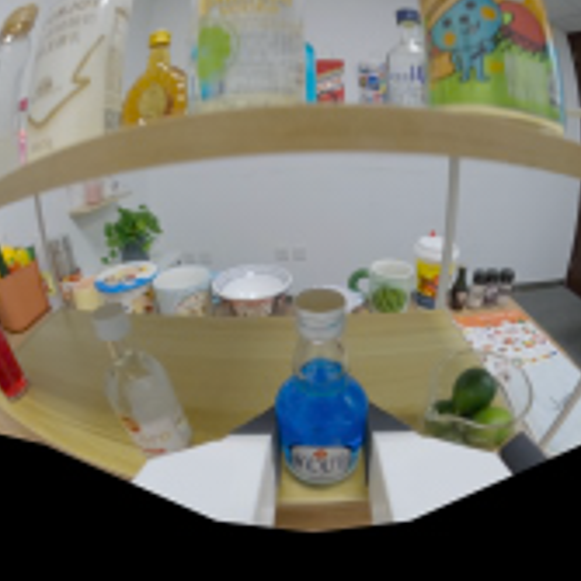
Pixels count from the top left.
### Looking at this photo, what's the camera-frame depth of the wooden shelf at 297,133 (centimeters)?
5.8 centimeters

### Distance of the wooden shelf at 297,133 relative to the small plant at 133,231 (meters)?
1.409 meters

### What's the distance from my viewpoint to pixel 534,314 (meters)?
1.781 meters

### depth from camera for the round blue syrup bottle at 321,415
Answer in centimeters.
11.1 centimeters

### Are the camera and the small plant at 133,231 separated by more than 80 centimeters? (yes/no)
Yes

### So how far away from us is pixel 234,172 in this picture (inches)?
71.3 inches

